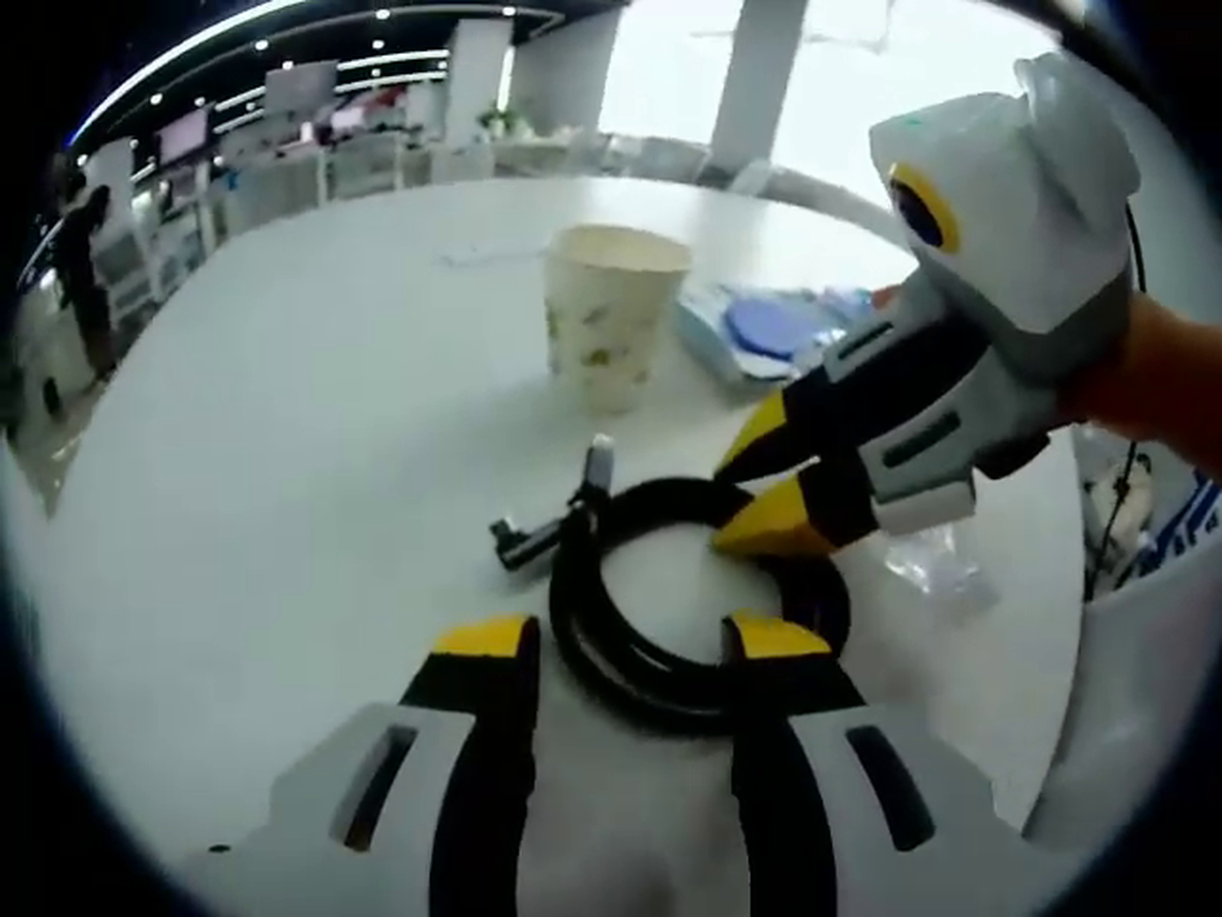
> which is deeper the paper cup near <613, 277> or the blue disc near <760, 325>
I'd go with the blue disc.
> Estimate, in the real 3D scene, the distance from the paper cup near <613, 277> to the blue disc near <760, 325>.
It's about 176 mm.
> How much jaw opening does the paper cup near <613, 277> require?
54 mm
